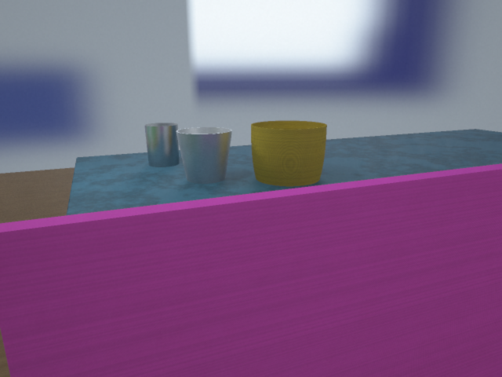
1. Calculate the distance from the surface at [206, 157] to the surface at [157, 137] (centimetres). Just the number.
25.2
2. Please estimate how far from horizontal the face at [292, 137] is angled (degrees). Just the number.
90
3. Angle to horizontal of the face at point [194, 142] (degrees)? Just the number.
82
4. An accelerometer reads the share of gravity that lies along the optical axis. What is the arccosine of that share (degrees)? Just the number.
74
